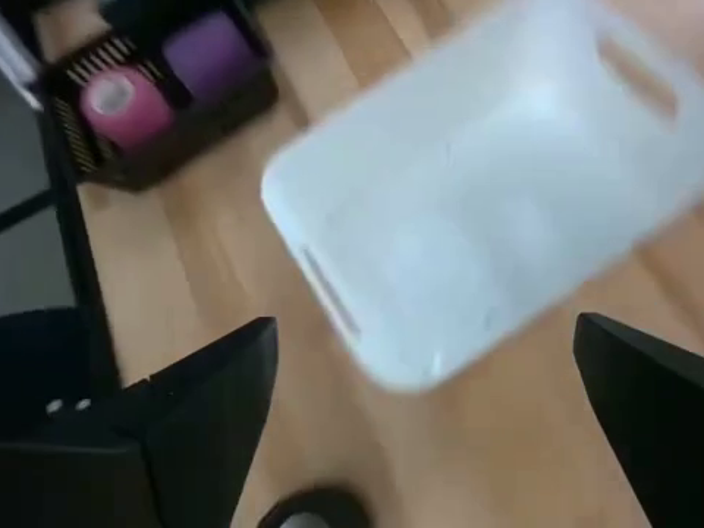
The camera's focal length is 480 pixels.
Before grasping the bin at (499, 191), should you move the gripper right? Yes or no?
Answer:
Yes
